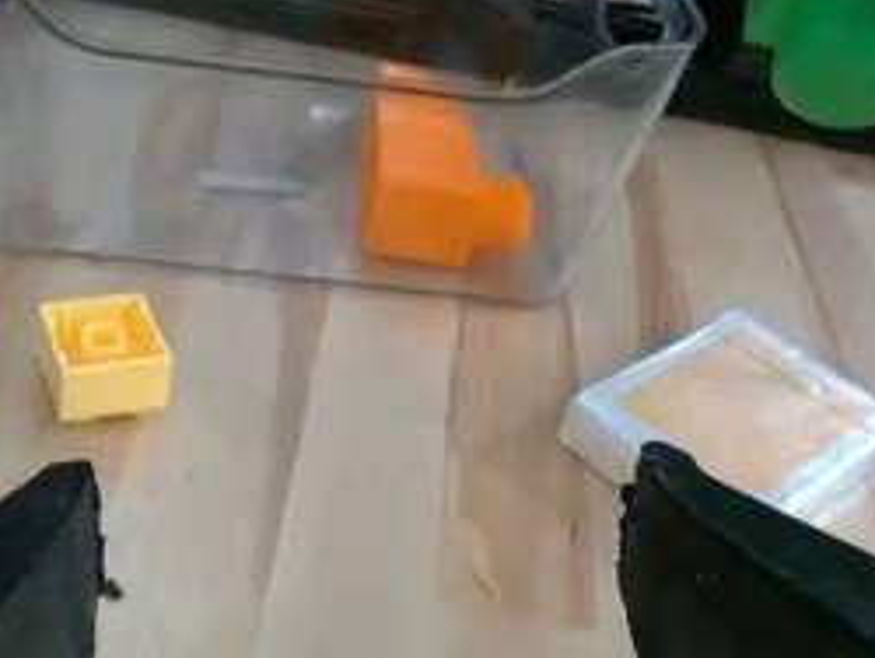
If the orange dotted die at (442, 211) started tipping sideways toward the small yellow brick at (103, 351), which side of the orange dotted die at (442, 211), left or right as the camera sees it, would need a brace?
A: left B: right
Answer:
A
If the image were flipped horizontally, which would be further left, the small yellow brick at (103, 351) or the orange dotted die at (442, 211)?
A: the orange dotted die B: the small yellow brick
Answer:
A
